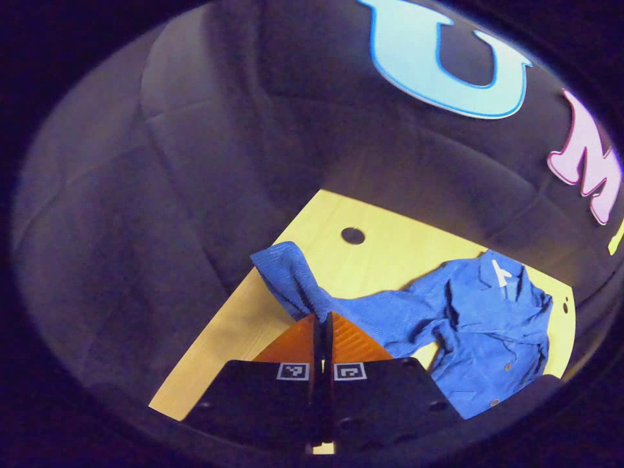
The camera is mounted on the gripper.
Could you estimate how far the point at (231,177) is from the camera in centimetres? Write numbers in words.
Forty-eight centimetres.

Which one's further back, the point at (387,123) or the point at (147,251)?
The point at (147,251).

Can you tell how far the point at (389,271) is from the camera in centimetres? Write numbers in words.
Forty-one centimetres.

